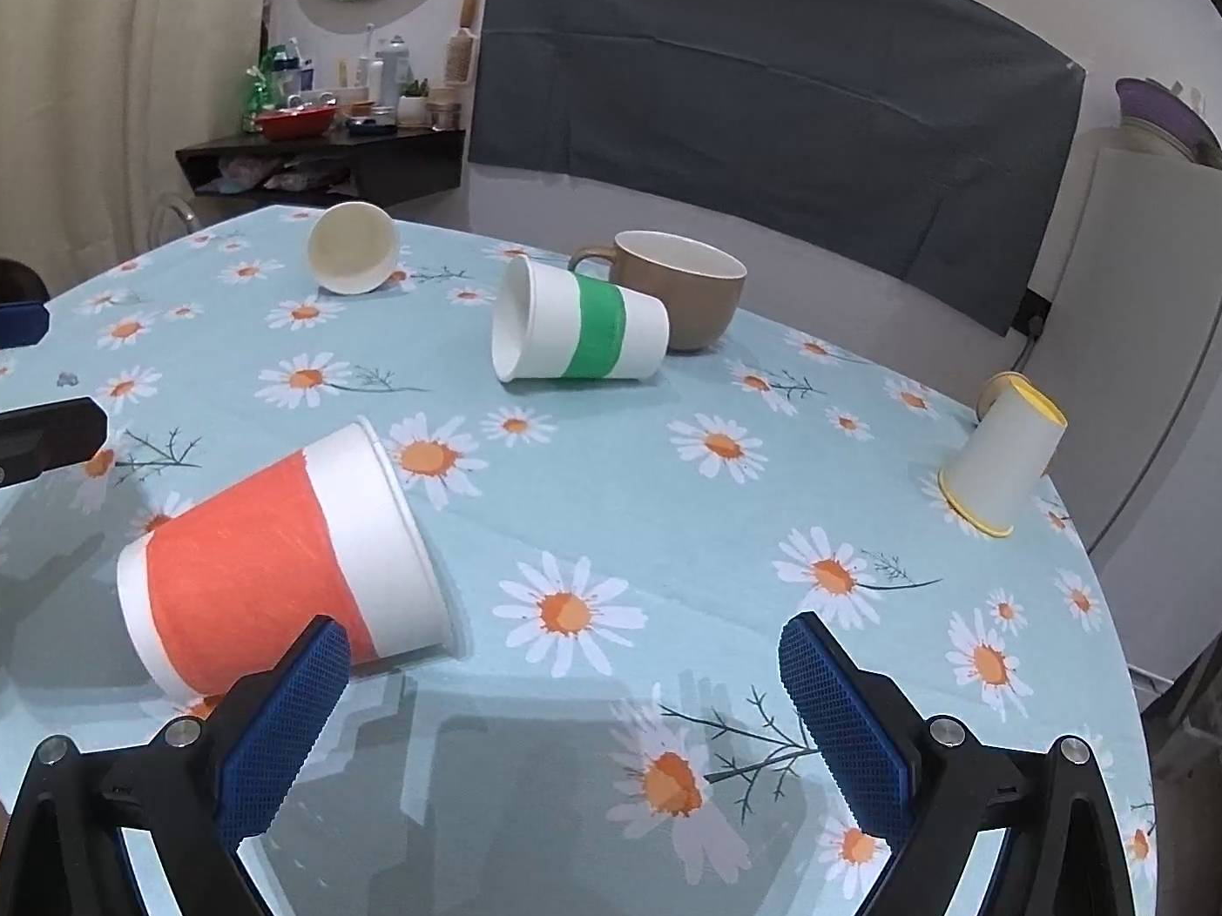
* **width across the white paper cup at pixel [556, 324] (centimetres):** 5.8
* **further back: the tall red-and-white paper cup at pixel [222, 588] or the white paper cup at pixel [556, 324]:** white paper cup
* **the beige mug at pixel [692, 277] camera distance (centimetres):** 32.1
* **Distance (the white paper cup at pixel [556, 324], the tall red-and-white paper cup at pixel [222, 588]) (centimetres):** 20.6
